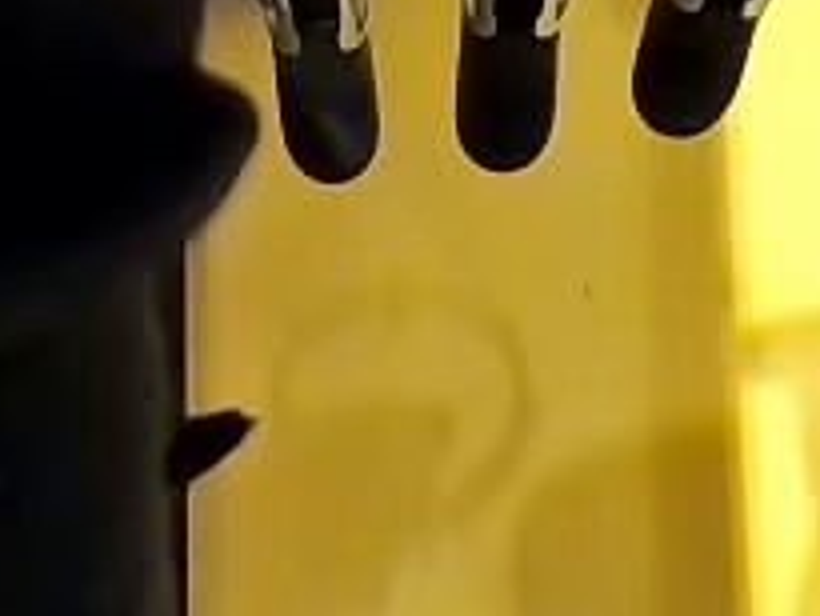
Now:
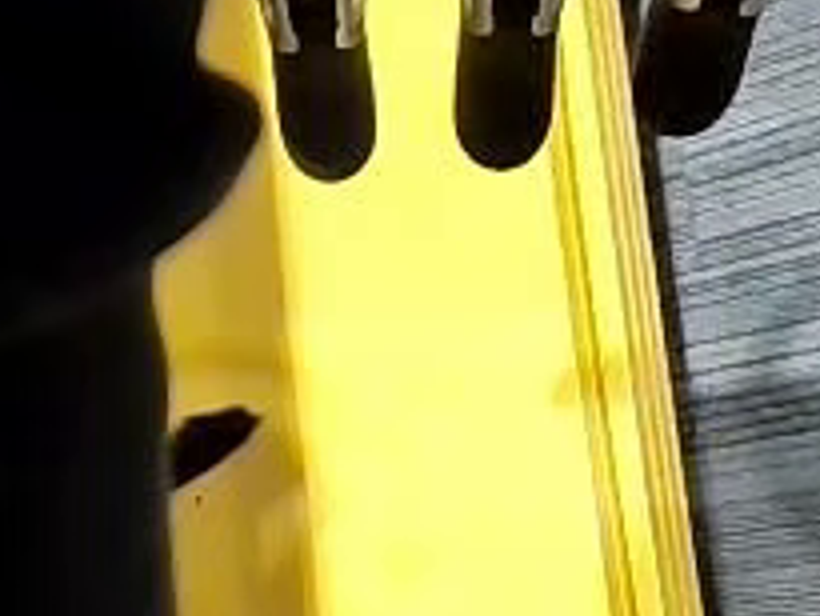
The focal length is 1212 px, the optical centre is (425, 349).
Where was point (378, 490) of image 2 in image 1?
out of view
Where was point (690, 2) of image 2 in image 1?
on the gripper
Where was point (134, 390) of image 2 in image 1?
on the gripper
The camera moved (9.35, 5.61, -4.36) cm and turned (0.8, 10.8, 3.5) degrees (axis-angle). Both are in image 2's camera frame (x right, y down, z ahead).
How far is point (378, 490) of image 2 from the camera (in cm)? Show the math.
Same point in image 1: out of view, so can't triangulate
Estimated depth ≈ 47.5 cm
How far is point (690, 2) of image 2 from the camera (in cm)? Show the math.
Same point in image 1: it moves with the camera, so can't triangulate
Estimated depth ≈ 13.2 cm
